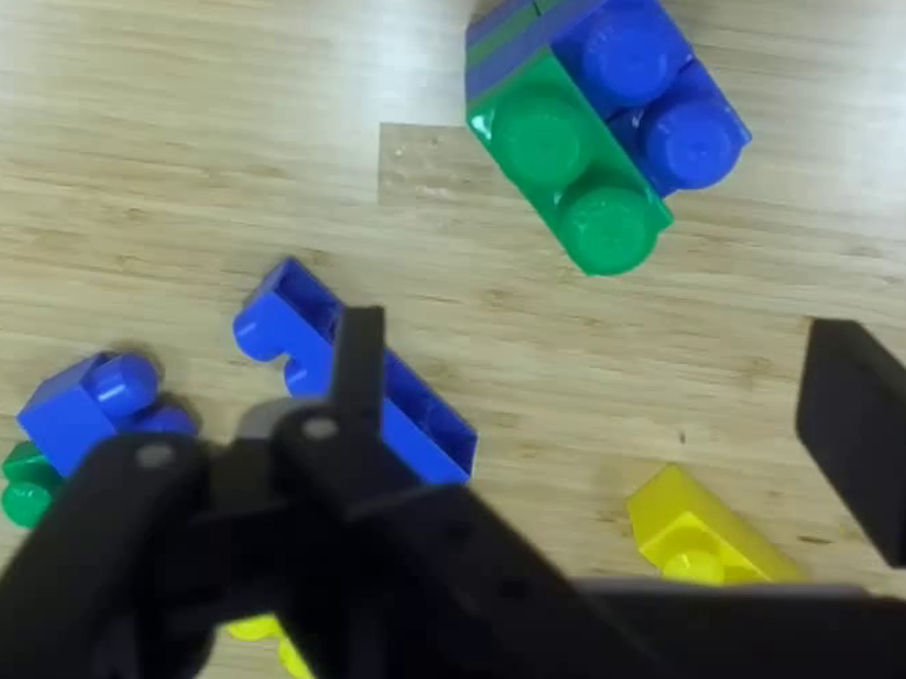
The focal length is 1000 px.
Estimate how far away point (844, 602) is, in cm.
9.6
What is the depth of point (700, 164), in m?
0.284
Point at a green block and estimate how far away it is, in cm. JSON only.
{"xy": [538, 128], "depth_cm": 27.5}
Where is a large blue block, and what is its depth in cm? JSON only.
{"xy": [91, 404], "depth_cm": 44.9}
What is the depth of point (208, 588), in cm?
11.3
